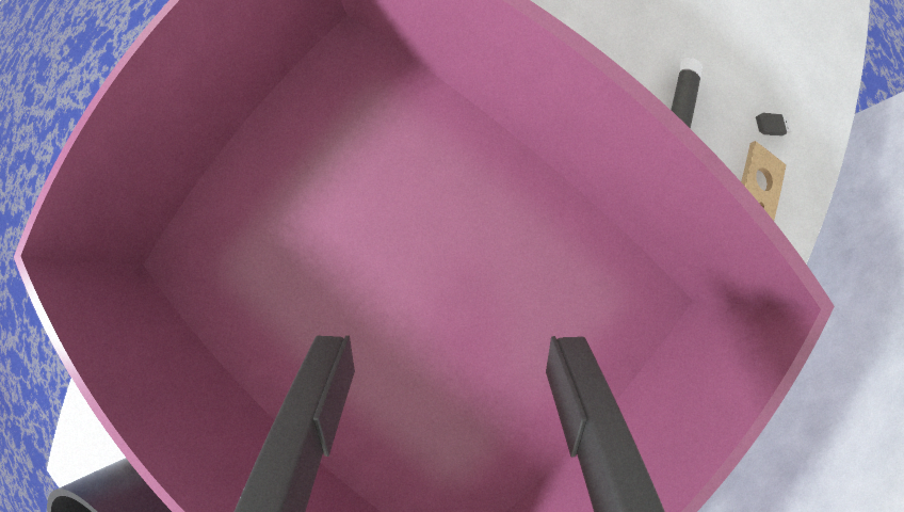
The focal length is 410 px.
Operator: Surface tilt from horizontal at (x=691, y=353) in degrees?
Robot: 90 degrees
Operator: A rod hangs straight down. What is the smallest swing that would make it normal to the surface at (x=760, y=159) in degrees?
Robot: 0 degrees
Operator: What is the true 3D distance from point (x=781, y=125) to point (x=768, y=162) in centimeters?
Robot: 5 centimetres
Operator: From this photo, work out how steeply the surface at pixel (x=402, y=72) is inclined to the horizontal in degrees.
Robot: 0 degrees
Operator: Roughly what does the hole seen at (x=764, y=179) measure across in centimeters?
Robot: 2 centimetres
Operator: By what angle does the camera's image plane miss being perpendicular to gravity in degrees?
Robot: 4 degrees
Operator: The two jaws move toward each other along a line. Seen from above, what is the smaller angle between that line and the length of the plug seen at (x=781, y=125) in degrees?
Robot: 6 degrees
